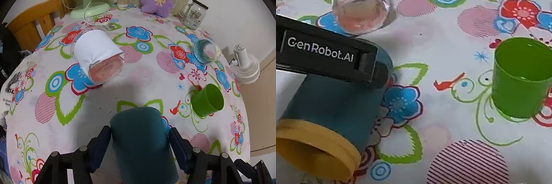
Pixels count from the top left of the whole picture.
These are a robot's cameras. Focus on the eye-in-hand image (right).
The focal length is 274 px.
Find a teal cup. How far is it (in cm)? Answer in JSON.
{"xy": [337, 113], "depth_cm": 16.9}
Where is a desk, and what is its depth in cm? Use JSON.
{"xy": [459, 166], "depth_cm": 19.6}
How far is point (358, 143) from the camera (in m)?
0.173
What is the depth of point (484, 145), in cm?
20.3
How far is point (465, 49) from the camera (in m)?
0.270
